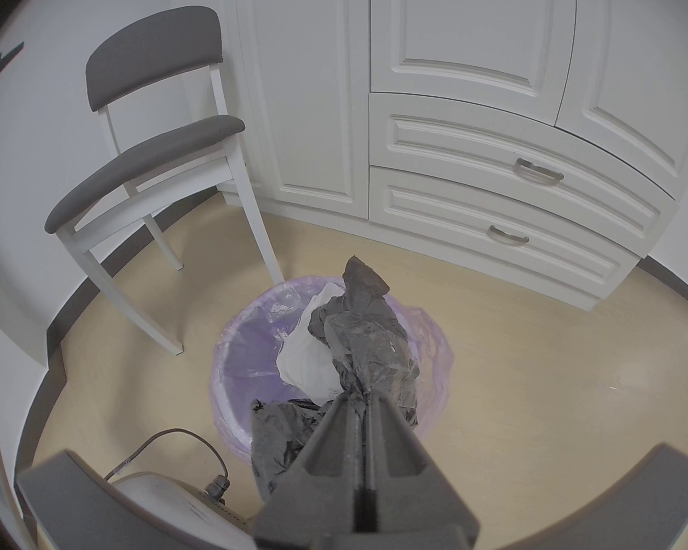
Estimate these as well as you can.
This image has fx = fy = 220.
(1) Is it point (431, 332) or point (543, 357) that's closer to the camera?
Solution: point (431, 332)
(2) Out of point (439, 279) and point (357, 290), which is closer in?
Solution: point (357, 290)
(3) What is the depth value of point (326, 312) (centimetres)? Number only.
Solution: 11.5
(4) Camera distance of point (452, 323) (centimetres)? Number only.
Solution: 49.7
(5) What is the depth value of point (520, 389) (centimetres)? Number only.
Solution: 35.7
